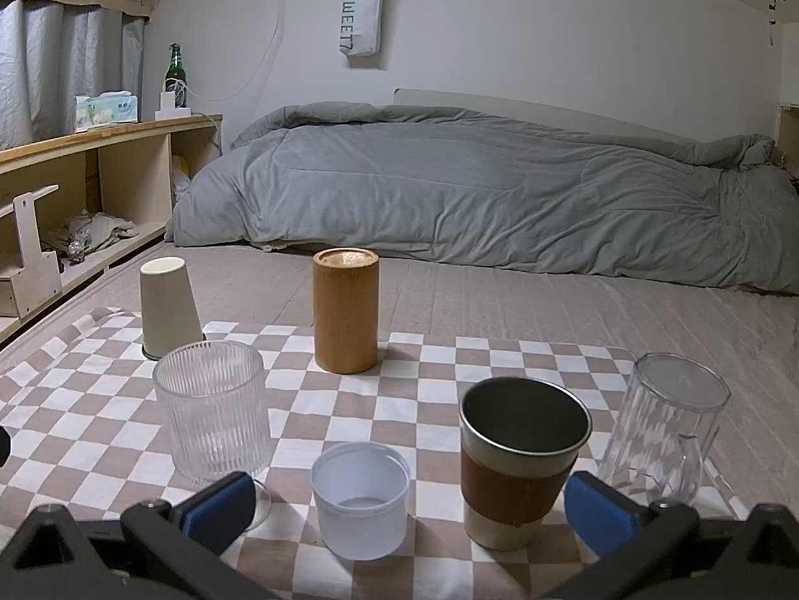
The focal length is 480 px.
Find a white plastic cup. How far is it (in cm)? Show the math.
Position in the image: (358, 480)
Edges: (315, 501), (406, 501)
Span in the image = 406 - 315 = 91 px
Physical span ≈ 5.7 cm
Depth = focal length · physical span / span in the image = 480 · 5.7 / 91 = 30.1 cm
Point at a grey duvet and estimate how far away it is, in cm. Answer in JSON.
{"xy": [434, 183], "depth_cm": 111.8}
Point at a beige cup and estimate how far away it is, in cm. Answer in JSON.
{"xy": [169, 306], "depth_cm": 49.9}
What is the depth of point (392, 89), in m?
1.312
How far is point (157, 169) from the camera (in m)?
1.092
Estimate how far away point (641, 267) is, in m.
1.116
